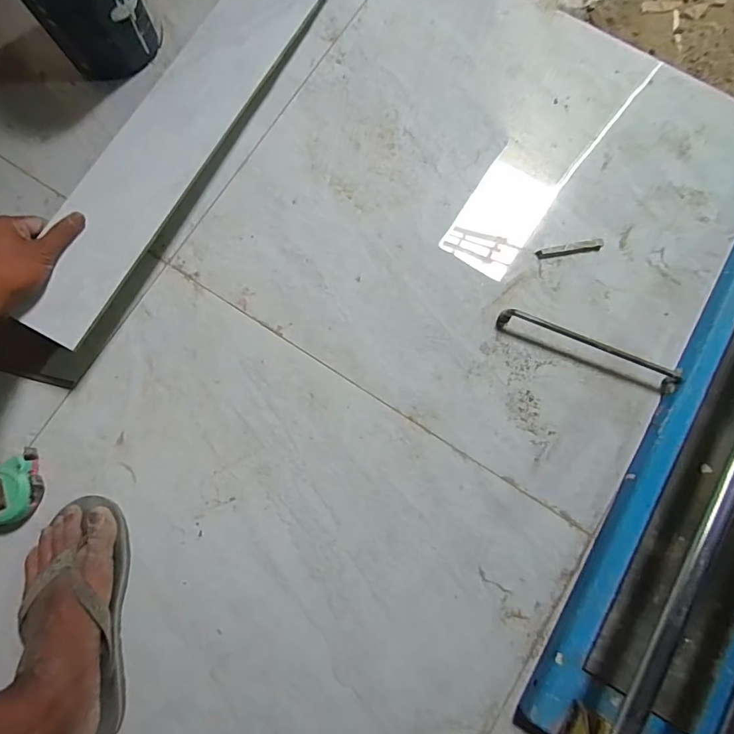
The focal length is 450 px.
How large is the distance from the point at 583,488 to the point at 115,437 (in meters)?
0.548

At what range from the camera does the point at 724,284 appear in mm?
578

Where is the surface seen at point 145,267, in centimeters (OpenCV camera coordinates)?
(-28.2, -12.6, 55.8)

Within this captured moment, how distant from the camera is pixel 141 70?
0.604 m

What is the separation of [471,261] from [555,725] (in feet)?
1.647

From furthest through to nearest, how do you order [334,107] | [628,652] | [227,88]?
[334,107] > [227,88] > [628,652]

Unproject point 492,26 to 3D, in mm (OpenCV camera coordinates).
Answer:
(177, -483, 637)

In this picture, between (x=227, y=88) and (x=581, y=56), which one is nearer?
(x=227, y=88)

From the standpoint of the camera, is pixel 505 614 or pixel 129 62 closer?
pixel 505 614

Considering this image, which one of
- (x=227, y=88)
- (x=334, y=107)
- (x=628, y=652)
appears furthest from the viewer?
(x=334, y=107)

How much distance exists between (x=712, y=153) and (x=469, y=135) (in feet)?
1.049

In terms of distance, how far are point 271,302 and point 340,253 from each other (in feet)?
0.352

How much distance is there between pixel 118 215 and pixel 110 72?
258mm

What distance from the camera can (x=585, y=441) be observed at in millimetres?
544

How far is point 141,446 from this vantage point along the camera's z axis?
1.726 ft

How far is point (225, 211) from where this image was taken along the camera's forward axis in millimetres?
575

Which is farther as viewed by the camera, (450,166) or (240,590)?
(450,166)

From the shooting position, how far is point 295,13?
586 millimetres

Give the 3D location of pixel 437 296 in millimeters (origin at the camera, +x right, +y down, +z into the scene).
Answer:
(87, -89, 566)

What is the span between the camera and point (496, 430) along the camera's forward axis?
543 millimetres

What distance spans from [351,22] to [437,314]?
0.442 m

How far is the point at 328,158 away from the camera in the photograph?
592 mm

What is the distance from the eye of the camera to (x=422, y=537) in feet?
1.699
